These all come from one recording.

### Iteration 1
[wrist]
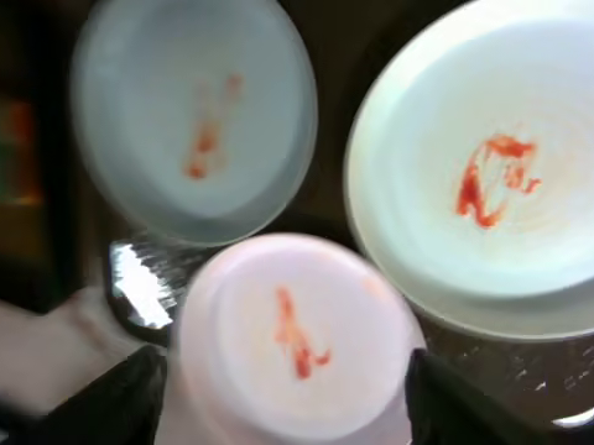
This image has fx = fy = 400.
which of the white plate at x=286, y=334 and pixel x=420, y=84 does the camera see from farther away The white plate at x=286, y=334.
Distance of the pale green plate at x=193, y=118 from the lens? Approx. 291 mm.

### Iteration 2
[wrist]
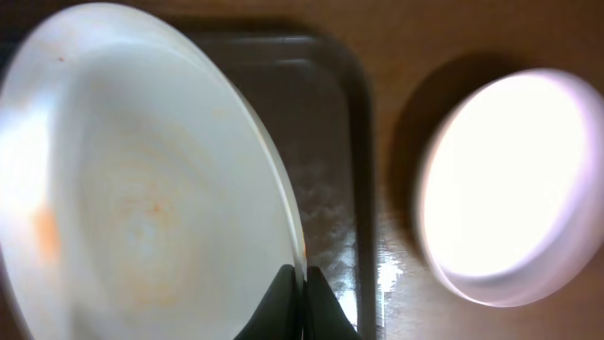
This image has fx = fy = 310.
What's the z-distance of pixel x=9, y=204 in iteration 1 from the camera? Approx. 380 mm.
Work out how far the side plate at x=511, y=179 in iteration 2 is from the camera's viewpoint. Approx. 253 mm.
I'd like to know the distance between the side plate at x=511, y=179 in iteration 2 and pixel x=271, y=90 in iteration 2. Approx. 210 mm.
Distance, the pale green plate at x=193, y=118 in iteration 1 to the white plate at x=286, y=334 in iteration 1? Approx. 178 mm.
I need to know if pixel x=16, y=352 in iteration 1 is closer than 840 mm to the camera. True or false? True.
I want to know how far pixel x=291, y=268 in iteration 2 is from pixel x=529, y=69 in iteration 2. Approx. 272 mm.
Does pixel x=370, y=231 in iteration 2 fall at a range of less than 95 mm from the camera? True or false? False.
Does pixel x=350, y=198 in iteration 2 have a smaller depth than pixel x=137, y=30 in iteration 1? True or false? True.
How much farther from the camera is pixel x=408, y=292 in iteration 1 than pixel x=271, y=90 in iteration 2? 52 mm.
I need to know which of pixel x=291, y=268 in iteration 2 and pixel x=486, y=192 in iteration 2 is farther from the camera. Pixel x=486, y=192 in iteration 2.
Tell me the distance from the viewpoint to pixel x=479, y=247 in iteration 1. Approx. 247 mm.
